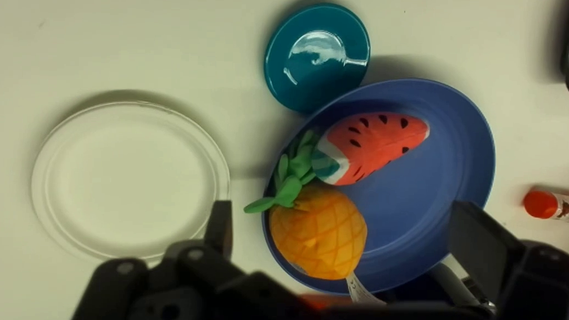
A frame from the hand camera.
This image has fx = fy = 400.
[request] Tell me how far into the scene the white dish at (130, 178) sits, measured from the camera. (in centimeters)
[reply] Roughly 37.5 cm.
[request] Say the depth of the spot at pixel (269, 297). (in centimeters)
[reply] The camera is 9.0 cm from the spot at pixel (269, 297).
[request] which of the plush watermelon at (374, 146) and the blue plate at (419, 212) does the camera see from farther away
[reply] The blue plate.
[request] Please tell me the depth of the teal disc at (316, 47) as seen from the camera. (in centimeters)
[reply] Depth: 36.1 cm.
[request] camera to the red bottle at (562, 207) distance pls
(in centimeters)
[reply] Close to 49.7 cm.
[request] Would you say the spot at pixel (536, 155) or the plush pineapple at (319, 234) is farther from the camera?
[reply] The spot at pixel (536, 155) is the farther one.
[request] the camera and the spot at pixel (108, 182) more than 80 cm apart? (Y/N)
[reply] N
